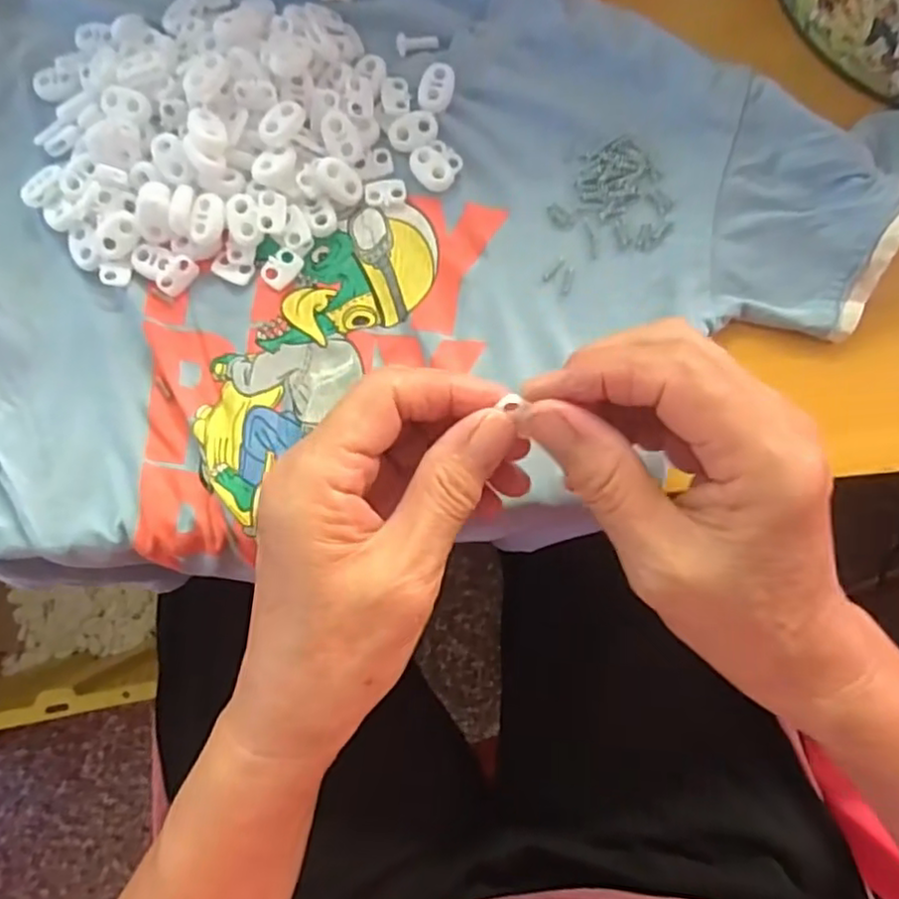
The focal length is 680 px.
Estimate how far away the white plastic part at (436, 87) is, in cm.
30.5
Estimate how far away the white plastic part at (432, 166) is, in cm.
30.3
